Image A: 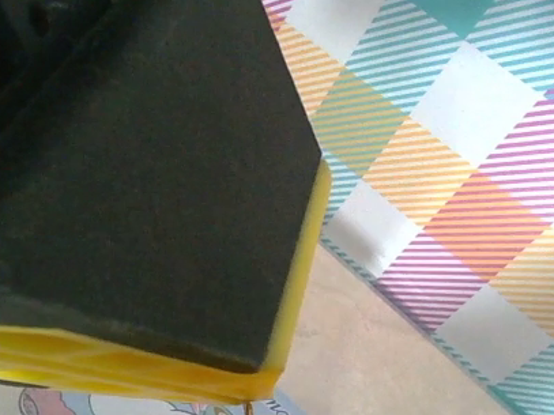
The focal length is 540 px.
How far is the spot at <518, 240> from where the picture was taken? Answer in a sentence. The distance between the camera and the spot at <518, 240> comes out to 0.551 m.
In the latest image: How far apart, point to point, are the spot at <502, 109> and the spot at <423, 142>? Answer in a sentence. The actual distance between the spot at <502, 109> and the spot at <423, 142> is close to 0.081 m.
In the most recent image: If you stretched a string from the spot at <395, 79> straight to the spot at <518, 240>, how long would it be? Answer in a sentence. The actual distance between the spot at <395, 79> and the spot at <518, 240> is close to 0.206 m.
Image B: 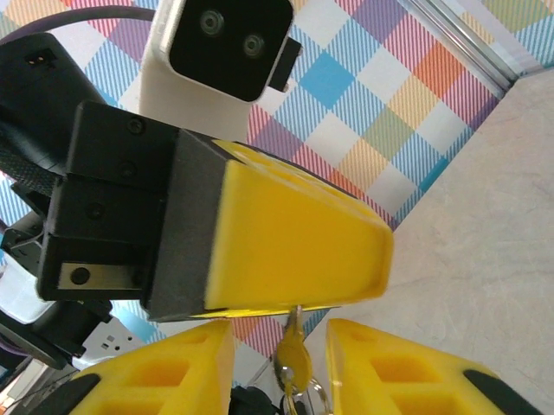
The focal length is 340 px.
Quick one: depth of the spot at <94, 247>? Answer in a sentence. The camera sees the spot at <94, 247> at a depth of 0.117 m.
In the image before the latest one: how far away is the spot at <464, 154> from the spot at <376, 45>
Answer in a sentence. Measured in 3D, the distance from the spot at <376, 45> to the spot at <464, 154> is 0.145 m.
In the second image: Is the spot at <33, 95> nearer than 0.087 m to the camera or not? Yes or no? no
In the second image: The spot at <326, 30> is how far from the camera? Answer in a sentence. Looking through the camera, the spot at <326, 30> is about 0.704 m away.
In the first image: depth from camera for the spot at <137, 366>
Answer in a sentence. Looking through the camera, the spot at <137, 366> is about 0.059 m away.
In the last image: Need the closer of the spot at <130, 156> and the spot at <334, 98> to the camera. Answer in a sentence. In the depth comparison of the spot at <130, 156> and the spot at <334, 98>, the closer one is the spot at <130, 156>.
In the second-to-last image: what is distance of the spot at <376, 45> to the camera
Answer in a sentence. The spot at <376, 45> appears at a camera distance of 0.574 m.
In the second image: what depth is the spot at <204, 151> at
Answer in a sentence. From the lens, the spot at <204, 151> is about 0.090 m away.
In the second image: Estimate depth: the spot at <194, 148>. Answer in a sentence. The camera is separated from the spot at <194, 148> by 0.095 m.
